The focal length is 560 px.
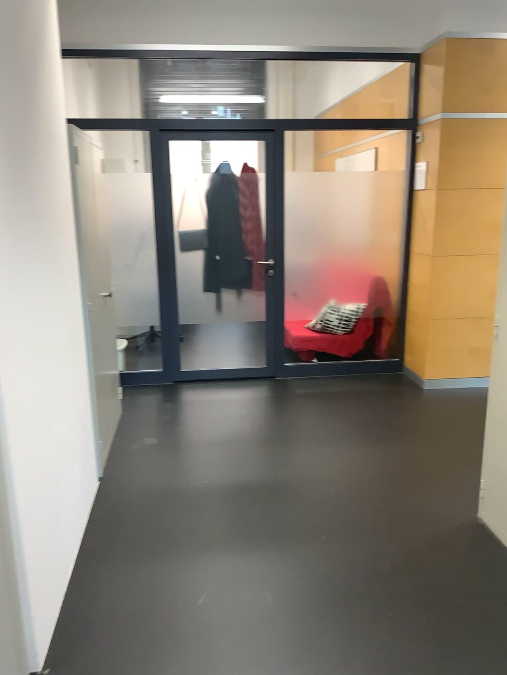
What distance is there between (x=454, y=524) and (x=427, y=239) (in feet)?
8.41

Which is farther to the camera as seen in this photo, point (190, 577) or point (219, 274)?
point (219, 274)

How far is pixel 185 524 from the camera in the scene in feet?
8.84

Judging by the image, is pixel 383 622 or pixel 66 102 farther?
pixel 66 102

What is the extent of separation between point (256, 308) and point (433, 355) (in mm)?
1542

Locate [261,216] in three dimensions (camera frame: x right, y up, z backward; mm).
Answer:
(75, 952, -4684)

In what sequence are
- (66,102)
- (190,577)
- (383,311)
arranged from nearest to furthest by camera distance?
1. (190,577)
2. (66,102)
3. (383,311)

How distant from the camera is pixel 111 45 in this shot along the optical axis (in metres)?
4.38

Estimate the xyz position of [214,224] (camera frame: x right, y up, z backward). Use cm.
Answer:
(-32, 88, -466)

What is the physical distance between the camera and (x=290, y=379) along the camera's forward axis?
15.9ft

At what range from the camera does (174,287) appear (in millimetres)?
4711

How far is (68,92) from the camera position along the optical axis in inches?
163

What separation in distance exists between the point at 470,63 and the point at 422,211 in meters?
1.10

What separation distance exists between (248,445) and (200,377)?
1395 mm

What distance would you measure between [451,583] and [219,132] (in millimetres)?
3422

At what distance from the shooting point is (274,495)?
2959 millimetres

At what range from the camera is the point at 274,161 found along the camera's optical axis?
459 cm

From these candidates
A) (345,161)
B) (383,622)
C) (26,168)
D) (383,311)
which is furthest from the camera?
(383,311)

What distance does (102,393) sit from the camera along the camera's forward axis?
3.33m

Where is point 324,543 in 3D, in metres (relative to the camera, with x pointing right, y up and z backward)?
(0.33, -0.96, -2.54)

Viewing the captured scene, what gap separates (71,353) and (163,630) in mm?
1170

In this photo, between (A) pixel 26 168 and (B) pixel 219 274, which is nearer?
(A) pixel 26 168

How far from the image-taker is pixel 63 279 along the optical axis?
7.89ft
